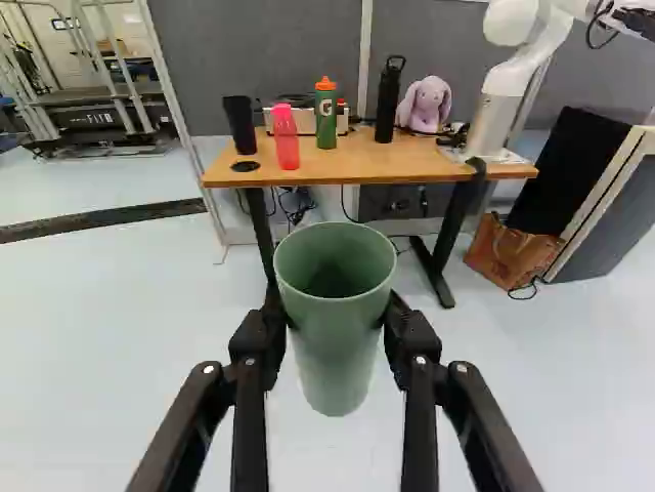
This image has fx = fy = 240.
[INFO] black cup (x, y): [241, 123]
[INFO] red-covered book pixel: can't see any red-covered book
[INFO] farthest of the tall black bottle at pixel [388, 100] and the spot at [262, 113]: the spot at [262, 113]
[INFO] green bottle position in the image: [325, 121]
[INFO] the spot at [355, 33] depth (from camera): 39.2 in
[INFO] the spot at [82, 282] camera depth: 52.5 in
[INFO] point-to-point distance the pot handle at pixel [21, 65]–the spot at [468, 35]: not visible
